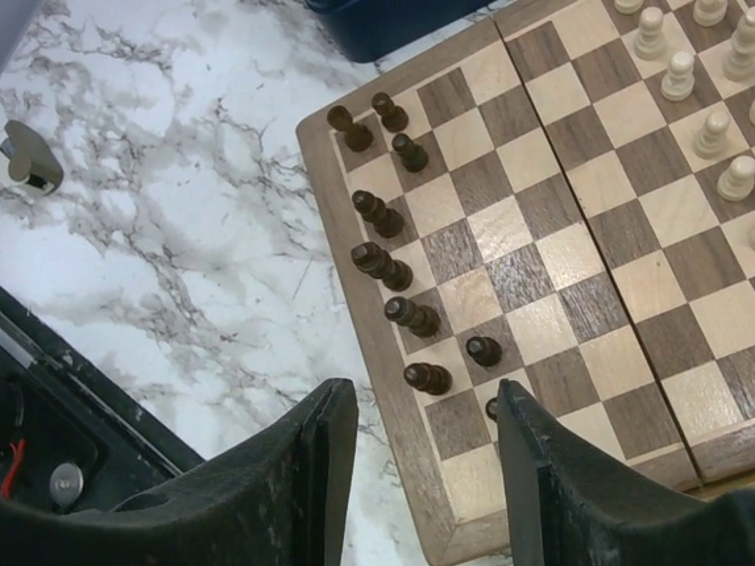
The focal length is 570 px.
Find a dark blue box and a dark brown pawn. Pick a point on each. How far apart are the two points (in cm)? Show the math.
Dark blue box: at (373, 26), depth ≈ 36.8 cm
Dark brown pawn: at (357, 134), depth ≈ 34.4 cm
Gap across the image ≈ 7.8 cm
Depth gap = 36.8 - 34.4 = 2.4 cm
Distance = sqrt(gap across the image^2 + depth gap^2) = sqrt(7.8^2 + 2.4^2) = 8.2 cm
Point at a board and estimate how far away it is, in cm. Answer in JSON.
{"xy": [571, 244], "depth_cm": 30.5}
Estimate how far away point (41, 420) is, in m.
0.419
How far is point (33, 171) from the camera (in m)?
0.450
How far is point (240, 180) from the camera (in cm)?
41.2
